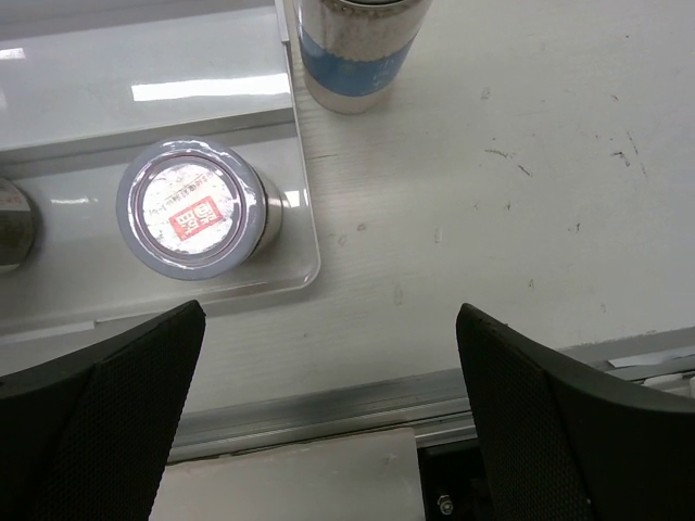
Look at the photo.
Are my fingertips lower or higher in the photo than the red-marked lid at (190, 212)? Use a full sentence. In the photo, the fingertips appear lower than the red-marked lid at (190, 212).
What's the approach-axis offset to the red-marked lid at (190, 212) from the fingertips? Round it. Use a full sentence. Along the tool axis, the red-marked lid at (190, 212) sits beyond the tool tip by 5 cm.
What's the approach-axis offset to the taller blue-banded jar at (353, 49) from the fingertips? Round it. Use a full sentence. Along the tool axis, the taller blue-banded jar at (353, 49) sits beyond the tool tip by 10 cm.
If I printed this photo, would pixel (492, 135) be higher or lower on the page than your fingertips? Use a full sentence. In the photo, pixel (492, 135) appears higher than the fingertips.
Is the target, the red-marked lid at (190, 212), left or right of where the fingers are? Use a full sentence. From the hand's current position, the red-marked lid at (190, 212) is to the left.
